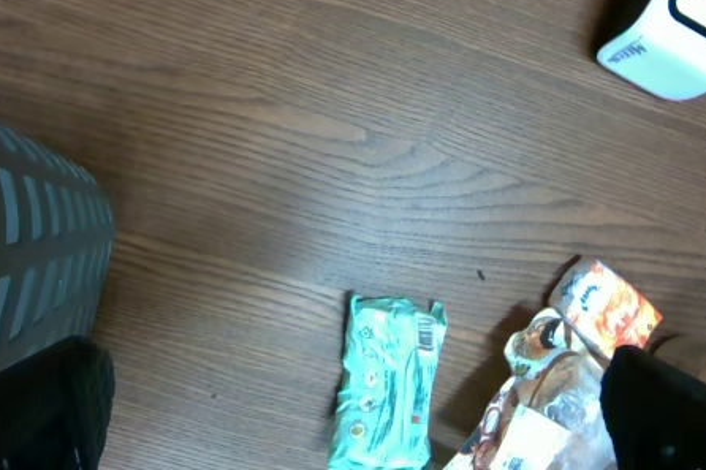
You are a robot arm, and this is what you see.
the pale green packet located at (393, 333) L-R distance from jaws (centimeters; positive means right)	+3.0
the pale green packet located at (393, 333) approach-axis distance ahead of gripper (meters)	0.214
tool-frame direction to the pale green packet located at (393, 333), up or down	down
